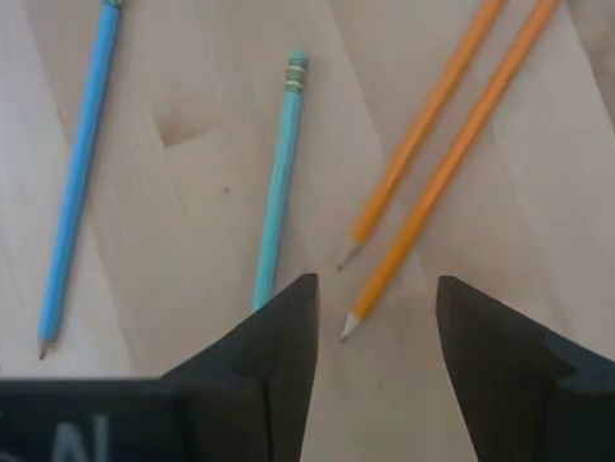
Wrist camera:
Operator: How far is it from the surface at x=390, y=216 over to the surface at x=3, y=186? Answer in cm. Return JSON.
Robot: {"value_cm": 18.8}
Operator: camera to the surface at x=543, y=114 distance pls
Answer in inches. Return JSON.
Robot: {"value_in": 6.5}
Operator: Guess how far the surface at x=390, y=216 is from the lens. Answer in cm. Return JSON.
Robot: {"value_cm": 17.5}
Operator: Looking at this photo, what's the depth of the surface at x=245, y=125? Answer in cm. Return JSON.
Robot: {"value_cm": 19.0}
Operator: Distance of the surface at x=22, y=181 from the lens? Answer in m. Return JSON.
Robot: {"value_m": 0.212}
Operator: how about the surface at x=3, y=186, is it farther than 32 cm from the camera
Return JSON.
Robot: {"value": false}
